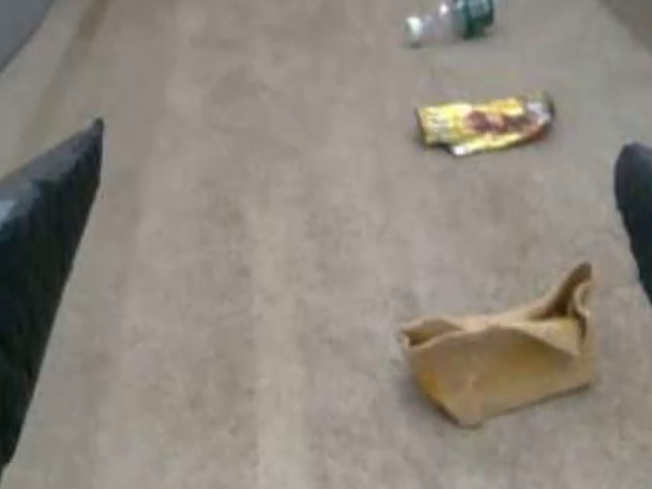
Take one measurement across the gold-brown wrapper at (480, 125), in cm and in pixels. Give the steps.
Actual size ≈ 18.2 cm
Endpoints: (422, 133), (553, 117)
Size in the image = √((553 − 422)² + (133 − 117)²) = 132 px
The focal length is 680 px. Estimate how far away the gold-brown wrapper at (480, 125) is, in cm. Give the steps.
Depth = focal length × actual size ÷ size in the image = 680 × 18.2 ÷ 132 = 93.8 cm
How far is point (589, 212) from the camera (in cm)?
80.4
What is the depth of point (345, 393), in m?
0.624
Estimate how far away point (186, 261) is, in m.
0.766
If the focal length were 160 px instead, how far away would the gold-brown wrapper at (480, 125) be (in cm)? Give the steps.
Depth = focal length × actual size ÷ size in the image = 160 × 18.2 ÷ 132 = 22.1 cm
